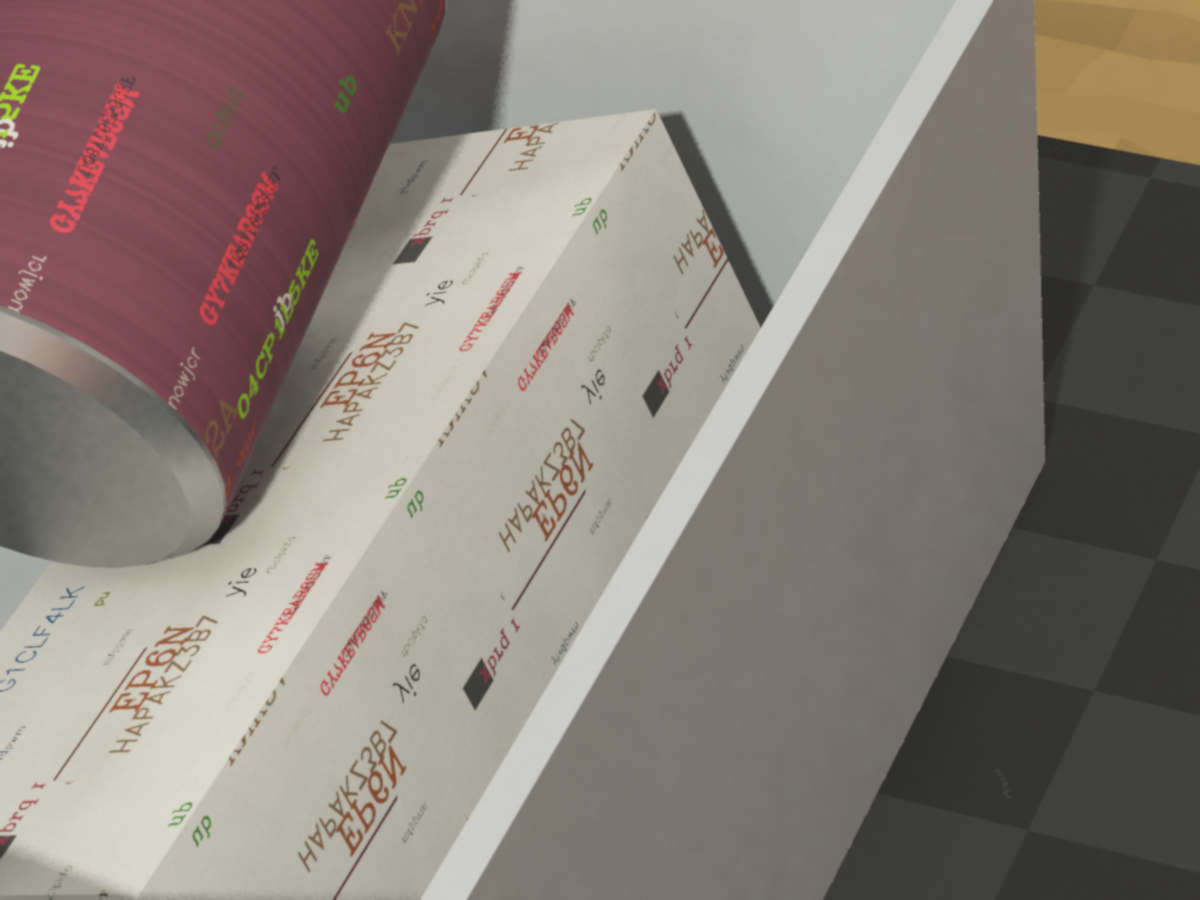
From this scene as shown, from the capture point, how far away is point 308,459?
703 mm

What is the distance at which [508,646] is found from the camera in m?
0.703

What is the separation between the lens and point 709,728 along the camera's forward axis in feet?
2.149

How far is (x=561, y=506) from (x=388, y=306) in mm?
47

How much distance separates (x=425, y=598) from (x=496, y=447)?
3.3cm

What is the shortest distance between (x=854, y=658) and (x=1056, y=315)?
143mm

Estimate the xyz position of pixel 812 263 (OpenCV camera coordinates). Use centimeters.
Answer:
(3.3, -2.9, 66.8)

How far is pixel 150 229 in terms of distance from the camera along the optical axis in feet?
2.151

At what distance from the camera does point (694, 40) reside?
2.518 feet

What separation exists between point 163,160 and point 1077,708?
0.661ft

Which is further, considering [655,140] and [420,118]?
[420,118]

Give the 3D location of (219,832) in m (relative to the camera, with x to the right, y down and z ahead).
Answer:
(-0.056, 0.057, 0.638)

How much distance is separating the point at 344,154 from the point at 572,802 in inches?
5.23

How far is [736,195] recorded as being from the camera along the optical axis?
78.8cm

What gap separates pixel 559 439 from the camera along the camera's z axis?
2.361 ft

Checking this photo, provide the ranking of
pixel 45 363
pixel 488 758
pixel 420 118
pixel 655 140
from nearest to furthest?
pixel 45 363 < pixel 488 758 < pixel 655 140 < pixel 420 118

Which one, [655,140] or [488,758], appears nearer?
[488,758]

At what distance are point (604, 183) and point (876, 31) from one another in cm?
5.6

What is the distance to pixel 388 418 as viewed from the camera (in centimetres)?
70.3

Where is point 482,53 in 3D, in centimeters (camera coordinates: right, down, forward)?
(-2.2, -7.3, 79.0)

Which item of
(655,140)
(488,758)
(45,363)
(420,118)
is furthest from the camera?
(420,118)

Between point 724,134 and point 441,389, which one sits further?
point 724,134

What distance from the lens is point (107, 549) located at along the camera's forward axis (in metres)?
0.689
